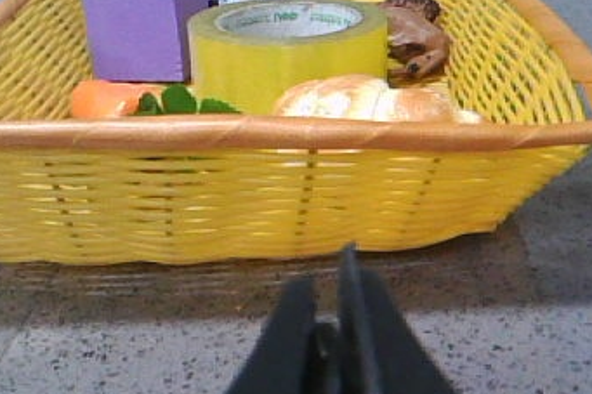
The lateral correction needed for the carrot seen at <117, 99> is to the left.
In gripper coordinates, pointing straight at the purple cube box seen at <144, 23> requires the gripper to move down.
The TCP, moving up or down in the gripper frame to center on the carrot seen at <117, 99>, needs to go 6cm down.
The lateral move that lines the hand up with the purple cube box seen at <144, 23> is 11cm left.
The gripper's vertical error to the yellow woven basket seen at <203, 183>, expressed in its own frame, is 5cm down.
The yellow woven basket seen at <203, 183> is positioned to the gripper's left.
